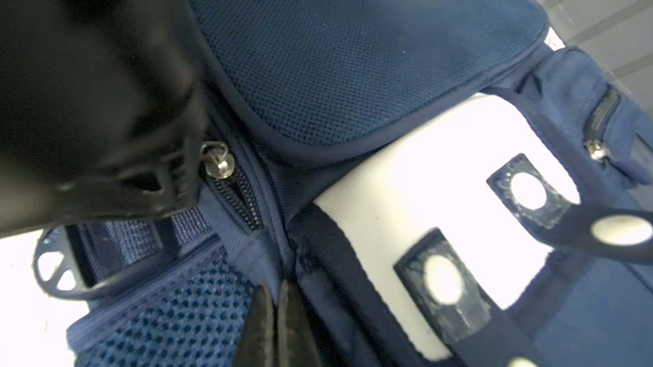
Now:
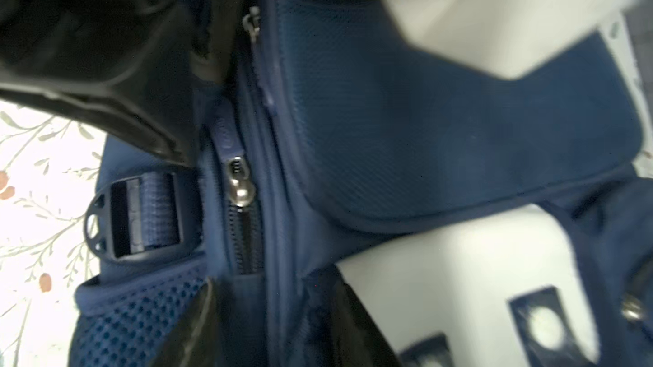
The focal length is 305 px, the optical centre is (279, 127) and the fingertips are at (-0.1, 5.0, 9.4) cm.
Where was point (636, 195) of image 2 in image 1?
[560, 61]
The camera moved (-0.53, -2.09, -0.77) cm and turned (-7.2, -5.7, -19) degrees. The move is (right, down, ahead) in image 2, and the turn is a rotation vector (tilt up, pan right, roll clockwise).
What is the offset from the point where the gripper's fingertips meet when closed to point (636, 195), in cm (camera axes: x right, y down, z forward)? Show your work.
Same point in image 1: (560, 61)
Lens distortion: small, but non-square pixels can throw off triangulation
Depth by eye ≈ 15.8 cm
Right of the camera ≈ 18.6 cm
Down from the camera ≈ 3.3 cm
From the fingertips = (right, down, depth) - fingertips = (18.6, 3.3, 15.8) - (-0.1, 5.0, 9.4) = (18.7, -1.7, 6.4) cm
Between the fingers? no
